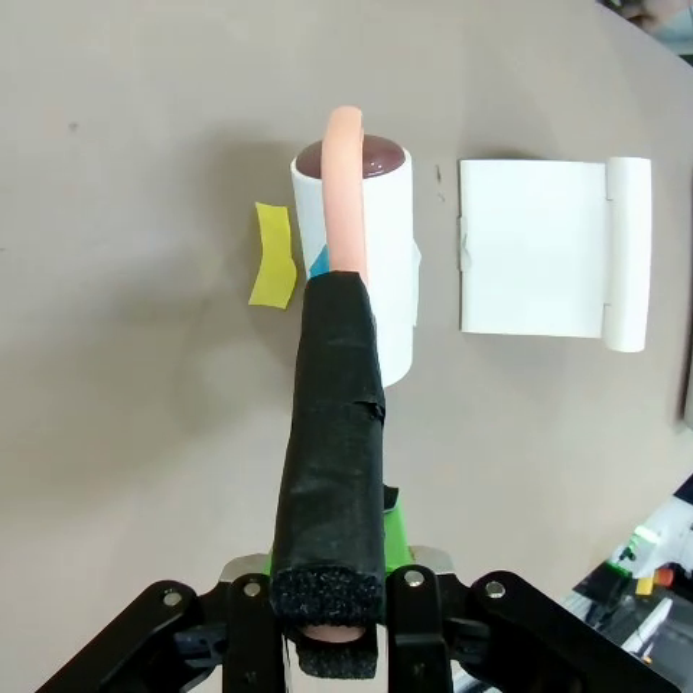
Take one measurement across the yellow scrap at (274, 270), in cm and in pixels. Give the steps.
True size: about 4.6 cm
Edge pixels: (272, 306), (279, 206)
Size in pixels = sqrt((279 - 272)^2 + (306 - 206)^2) = 100 px
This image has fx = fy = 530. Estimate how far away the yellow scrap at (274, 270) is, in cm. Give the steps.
Depth = focal length * true size / size in pixels = 530 * 4.6 / 100 = 24.4 cm
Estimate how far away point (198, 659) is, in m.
0.09
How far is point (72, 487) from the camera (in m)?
0.21
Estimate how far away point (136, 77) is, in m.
0.19
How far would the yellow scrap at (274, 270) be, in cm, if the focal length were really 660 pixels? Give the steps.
Depth = focal length * true size / size in pixels = 660 * 4.6 / 100 = 30.4 cm
